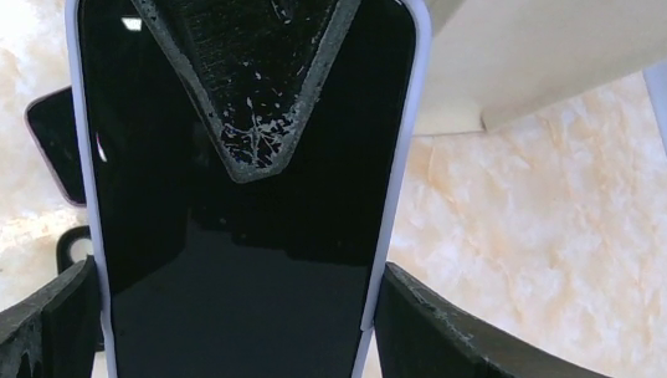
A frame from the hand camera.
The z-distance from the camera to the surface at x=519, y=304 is 45 centimetres.
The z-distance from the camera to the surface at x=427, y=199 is 42 centimetres.
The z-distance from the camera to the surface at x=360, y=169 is 13 centimetres.
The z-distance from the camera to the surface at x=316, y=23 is 10 centimetres.
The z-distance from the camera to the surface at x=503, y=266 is 44 centimetres.
